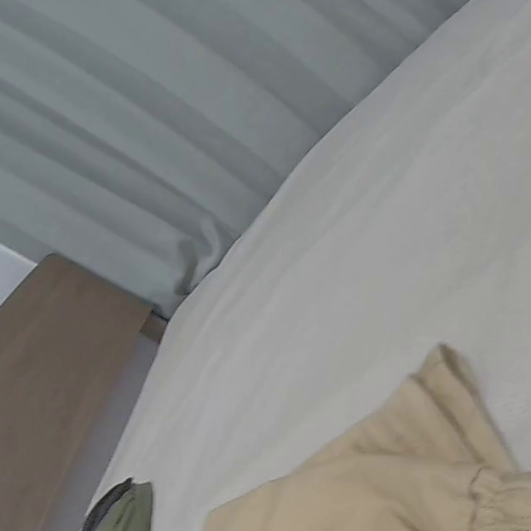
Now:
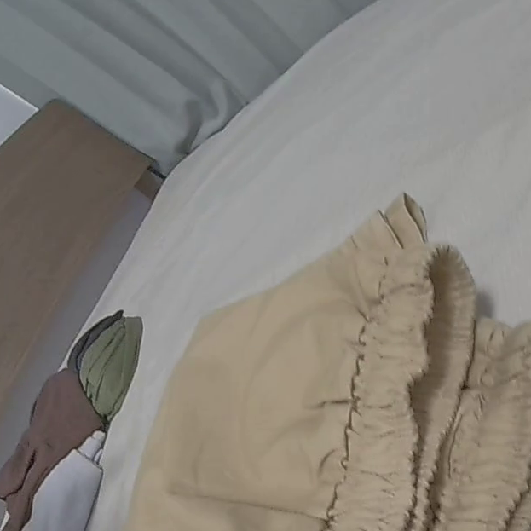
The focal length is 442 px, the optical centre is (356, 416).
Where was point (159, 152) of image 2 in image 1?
[160, 295]
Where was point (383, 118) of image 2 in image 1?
[384, 238]
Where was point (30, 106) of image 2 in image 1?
[28, 262]
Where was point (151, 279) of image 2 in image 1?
[160, 438]
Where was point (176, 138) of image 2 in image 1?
[174, 280]
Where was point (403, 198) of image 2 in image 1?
[440, 349]
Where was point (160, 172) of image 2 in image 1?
[163, 315]
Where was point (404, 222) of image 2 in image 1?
[448, 387]
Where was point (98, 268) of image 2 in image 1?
[109, 422]
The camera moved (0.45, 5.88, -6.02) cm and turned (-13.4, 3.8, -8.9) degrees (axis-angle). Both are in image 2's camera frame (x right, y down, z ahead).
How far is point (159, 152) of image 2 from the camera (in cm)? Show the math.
Match in image 1: (160, 295)
Lens distortion: too large to triangulate
Depth by eye ≈ 117.4 cm
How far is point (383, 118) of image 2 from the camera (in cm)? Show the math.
Match in image 1: (384, 238)
Lens distortion: too large to triangulate
Depth by eye ≈ 35.7 cm
